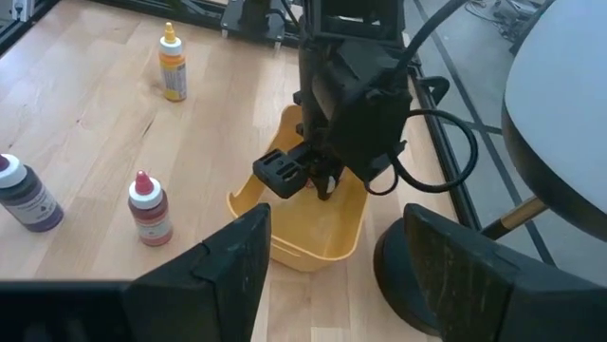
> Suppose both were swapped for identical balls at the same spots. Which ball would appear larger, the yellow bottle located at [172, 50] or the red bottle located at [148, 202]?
the red bottle
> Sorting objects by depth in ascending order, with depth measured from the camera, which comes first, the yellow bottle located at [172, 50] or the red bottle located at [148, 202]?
the red bottle
